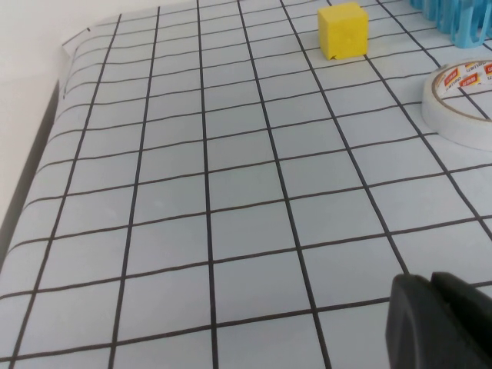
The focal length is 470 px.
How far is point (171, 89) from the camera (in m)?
0.46
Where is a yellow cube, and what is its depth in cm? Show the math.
Location: (342, 23)
Edge pixels: (319, 32), (367, 28)
Apparent size = √((367 − 319)² + (32 − 28)²) = 48 px
Real size ≈ 4.6 cm
Distance from the camera = focal length × real size / apparent size = 470 × 4.6 / 48 = 45.0 cm
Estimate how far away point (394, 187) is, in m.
0.31
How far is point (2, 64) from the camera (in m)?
0.60
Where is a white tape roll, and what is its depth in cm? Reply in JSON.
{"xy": [470, 131], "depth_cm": 32.3}
